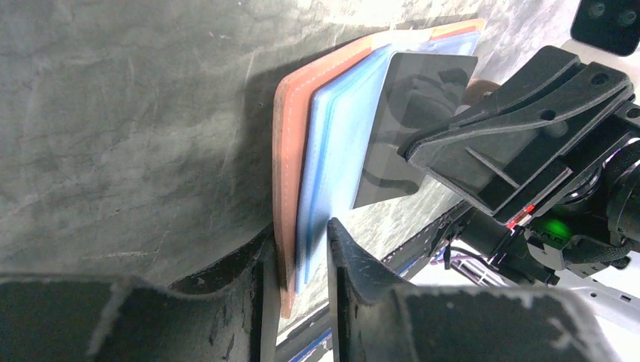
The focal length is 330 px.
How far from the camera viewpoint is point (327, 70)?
0.107m

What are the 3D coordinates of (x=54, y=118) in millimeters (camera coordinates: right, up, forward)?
(-55, 14, 67)

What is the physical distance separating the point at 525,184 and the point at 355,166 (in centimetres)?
11.5

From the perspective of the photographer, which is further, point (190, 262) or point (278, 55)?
point (190, 262)

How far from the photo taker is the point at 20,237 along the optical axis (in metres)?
0.075

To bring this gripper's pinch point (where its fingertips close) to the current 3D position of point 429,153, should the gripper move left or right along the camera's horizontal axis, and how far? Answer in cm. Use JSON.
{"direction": "right", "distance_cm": 6.6}

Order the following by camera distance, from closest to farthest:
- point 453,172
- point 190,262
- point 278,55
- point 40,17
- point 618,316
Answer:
point 40,17 < point 278,55 < point 190,262 < point 453,172 < point 618,316

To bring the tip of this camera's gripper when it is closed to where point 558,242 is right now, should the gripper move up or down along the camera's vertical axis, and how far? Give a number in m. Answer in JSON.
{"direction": "down", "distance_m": 0.034}

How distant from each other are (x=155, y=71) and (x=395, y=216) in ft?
0.743

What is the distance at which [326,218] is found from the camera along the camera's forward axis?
0.148m

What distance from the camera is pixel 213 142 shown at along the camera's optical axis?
3.91 inches

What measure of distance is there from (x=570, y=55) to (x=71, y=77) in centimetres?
23.9

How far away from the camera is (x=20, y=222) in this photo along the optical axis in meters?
0.073

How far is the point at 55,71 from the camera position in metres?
0.063

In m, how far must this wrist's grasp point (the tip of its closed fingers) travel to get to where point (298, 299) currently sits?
0.095

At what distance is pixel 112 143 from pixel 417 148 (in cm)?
13.9

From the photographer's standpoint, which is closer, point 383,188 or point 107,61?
point 107,61

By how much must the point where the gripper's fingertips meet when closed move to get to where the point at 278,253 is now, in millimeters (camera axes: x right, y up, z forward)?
(-9, -9, -24)

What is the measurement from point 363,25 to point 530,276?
431 mm

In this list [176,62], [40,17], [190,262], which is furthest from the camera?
[190,262]

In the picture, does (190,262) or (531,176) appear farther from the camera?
(531,176)

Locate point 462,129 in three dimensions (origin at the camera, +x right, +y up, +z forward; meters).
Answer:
(0.078, 0.029, 0.176)

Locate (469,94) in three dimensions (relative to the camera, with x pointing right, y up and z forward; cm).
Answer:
(10.1, 5.9, 21.7)

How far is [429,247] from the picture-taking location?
45.6cm

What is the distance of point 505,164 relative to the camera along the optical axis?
19.9 centimetres

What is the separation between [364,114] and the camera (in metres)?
0.138

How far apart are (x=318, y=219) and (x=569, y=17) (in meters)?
0.367
